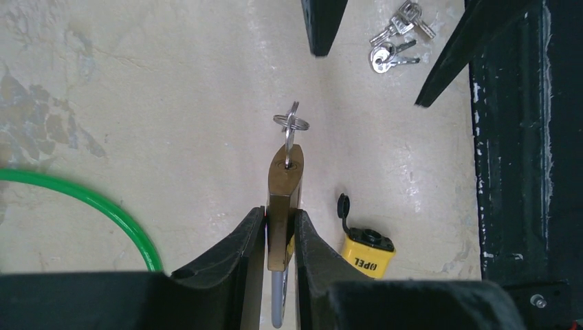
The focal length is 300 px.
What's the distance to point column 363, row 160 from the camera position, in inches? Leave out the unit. 11.5
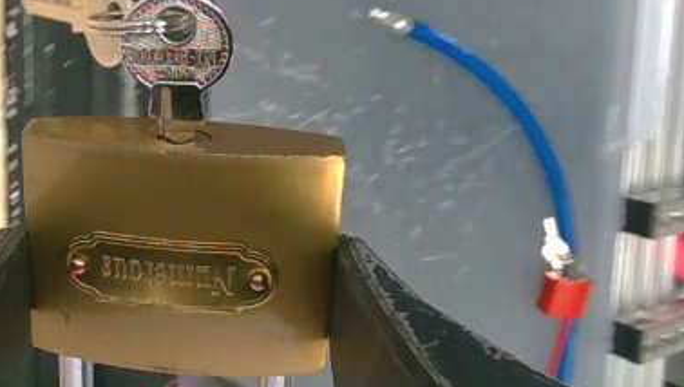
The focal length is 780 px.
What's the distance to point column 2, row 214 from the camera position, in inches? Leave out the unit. 14.5
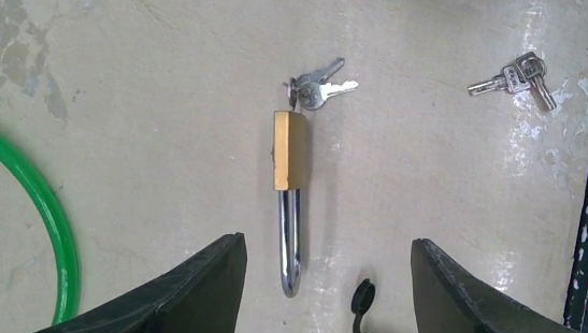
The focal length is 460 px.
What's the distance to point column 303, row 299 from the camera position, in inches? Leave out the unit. 12.6
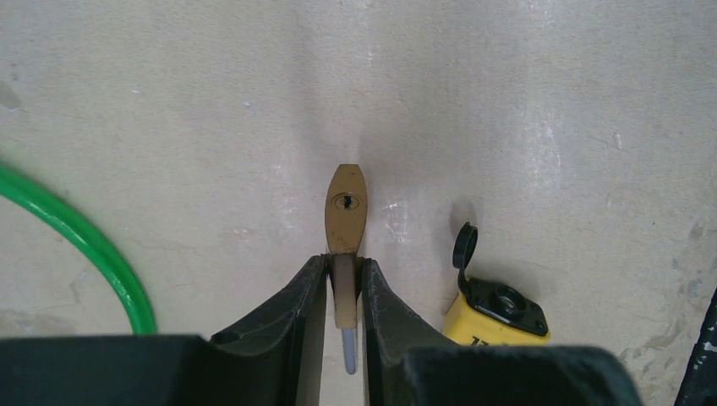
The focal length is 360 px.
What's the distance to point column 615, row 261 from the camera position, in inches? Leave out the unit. 7.7
